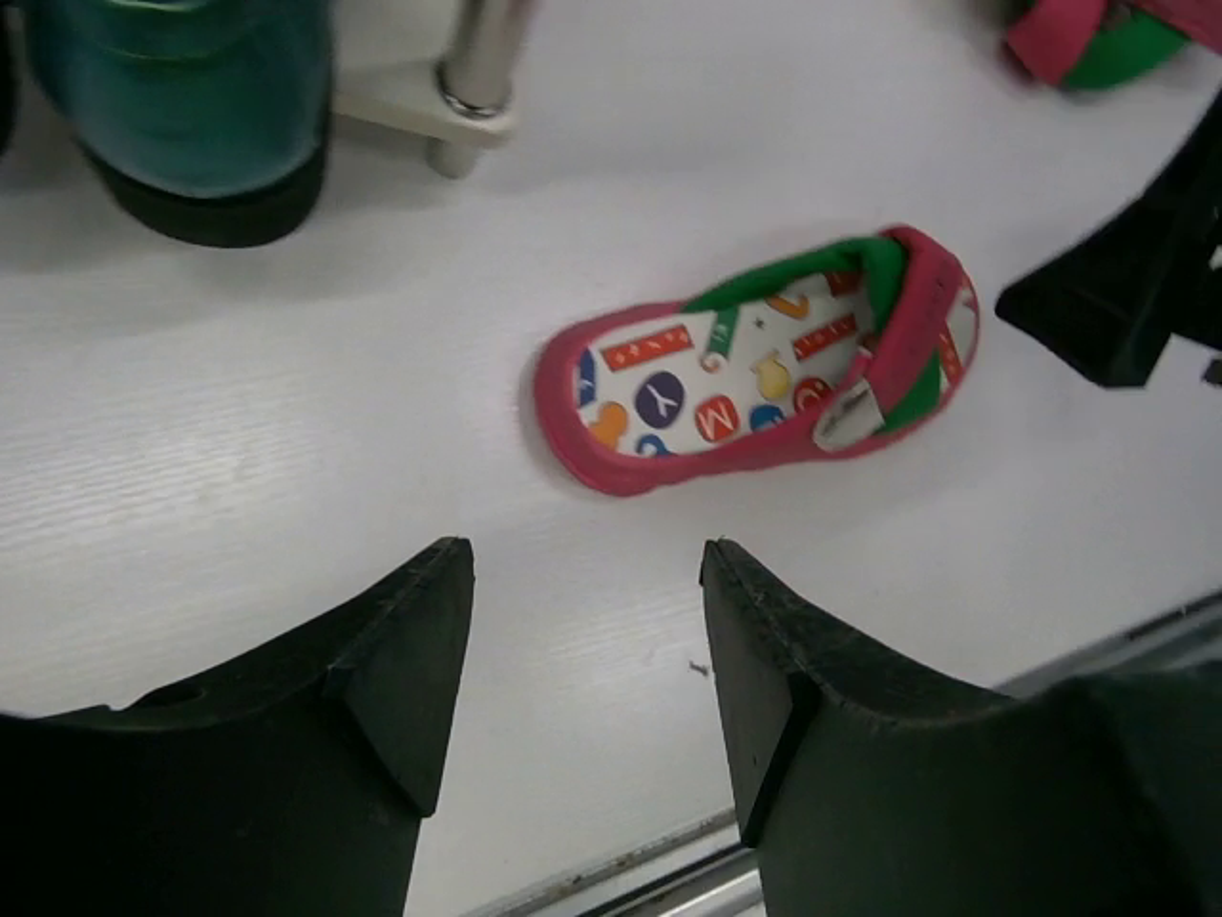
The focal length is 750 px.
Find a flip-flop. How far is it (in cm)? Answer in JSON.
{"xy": [825, 352], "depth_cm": 38.2}
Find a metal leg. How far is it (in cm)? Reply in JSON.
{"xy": [478, 67], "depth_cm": 28.5}
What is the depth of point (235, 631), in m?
0.308
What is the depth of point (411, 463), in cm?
33.6
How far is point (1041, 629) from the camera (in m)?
0.460
